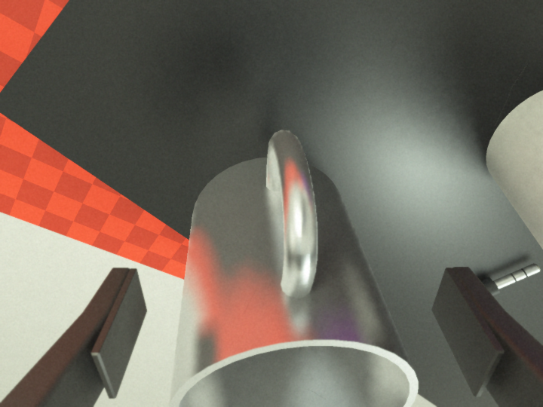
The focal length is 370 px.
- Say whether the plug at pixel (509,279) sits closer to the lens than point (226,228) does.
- nope
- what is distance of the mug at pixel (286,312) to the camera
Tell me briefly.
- 11.3 centimeters, roughly.
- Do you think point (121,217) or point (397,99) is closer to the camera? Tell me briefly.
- That would be point (397,99).
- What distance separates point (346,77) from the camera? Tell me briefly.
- I'd estimate 16.8 centimeters.
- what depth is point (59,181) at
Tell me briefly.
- Roughly 18.6 centimeters.
